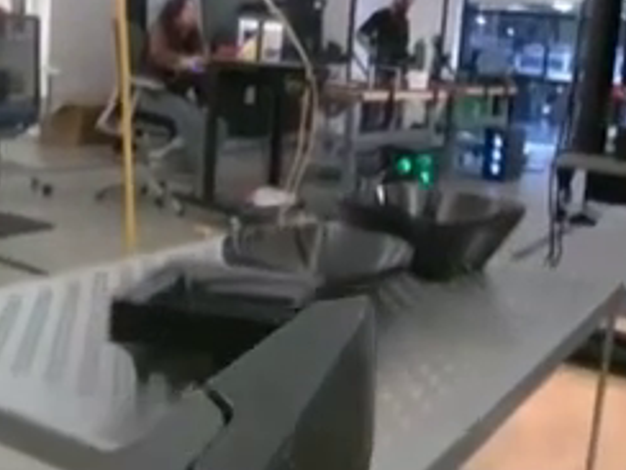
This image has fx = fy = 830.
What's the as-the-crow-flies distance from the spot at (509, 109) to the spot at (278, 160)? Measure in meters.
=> 1.53
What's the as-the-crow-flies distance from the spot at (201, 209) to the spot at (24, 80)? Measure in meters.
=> 1.49
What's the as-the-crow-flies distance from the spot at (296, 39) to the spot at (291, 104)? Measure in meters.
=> 0.42
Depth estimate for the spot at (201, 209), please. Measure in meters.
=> 5.06
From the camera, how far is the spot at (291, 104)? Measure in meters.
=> 5.03
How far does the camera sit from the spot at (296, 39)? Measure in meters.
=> 4.77
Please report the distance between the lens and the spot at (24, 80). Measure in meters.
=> 5.47
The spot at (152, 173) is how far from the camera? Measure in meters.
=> 5.46
